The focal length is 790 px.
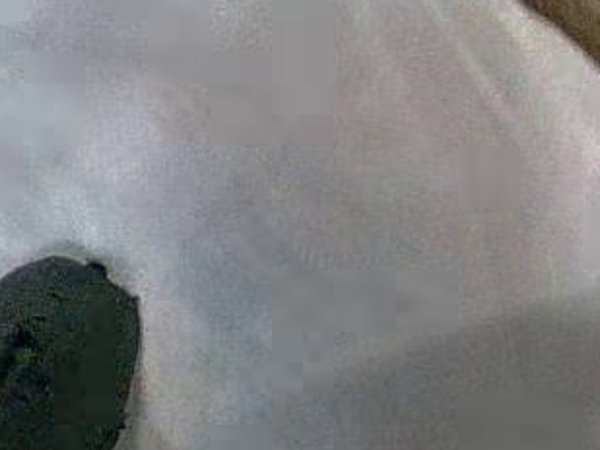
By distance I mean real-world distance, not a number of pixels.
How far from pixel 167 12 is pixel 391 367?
5.0 centimetres

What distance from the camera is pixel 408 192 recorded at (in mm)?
93

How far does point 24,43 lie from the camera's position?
0.09 metres

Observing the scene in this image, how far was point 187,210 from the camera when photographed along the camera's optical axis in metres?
0.09

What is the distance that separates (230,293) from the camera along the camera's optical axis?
9.3 cm

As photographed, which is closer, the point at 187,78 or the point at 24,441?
the point at 24,441

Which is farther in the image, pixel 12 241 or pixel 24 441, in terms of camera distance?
pixel 12 241

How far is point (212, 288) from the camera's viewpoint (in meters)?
0.09

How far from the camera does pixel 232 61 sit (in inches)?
3.64

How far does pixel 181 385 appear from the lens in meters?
0.10

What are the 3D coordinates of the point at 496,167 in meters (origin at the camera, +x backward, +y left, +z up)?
(-0.094, -0.024, 0.007)

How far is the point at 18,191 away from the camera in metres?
0.10

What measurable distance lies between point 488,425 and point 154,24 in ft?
0.21

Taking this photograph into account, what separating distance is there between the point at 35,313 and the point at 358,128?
0.04 m

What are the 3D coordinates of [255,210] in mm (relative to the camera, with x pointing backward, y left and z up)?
(-92, 5, 2)

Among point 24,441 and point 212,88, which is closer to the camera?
point 24,441

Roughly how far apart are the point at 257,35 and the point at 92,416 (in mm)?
46

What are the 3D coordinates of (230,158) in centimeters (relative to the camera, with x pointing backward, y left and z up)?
(-9.1, 0.8, 0.8)

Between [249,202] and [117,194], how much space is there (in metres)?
0.02

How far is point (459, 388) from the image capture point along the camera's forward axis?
3.75 inches

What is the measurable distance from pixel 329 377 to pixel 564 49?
0.05 meters
